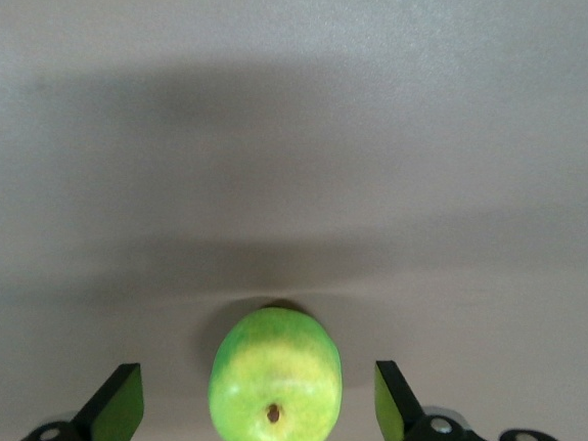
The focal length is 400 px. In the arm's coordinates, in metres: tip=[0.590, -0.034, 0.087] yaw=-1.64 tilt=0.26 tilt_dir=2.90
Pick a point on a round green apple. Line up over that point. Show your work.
Round green apple: pixel (276, 370)
Where the gripper would land: (271, 268)
Gap right in the picture ≈ 0.006 m
Gap up in the picture ≈ -0.029 m
Picture right, in the arm's axes = (cos(yaw), sin(yaw)) = (cos(-1.64), sin(-1.64)) = (-0.069, -0.998)
Picture up, in the arm's axes = (-sin(yaw), cos(yaw)) = (0.998, -0.069)
Move = gap right × picture right + gap up × picture up = 0.006 × (-0.069, -0.998) + (-0.029) × (0.998, -0.069) = (-0.029, -0.004) m
New position = tip + move = (0.590, -0.034) + (-0.029, -0.004) = (0.561, -0.038) m
Distance to move = √((-0.029)² + (-0.004)²) = 0.029 m
Already lined up (within 0.02 m)? 0.029 ≥ 0.02, so no
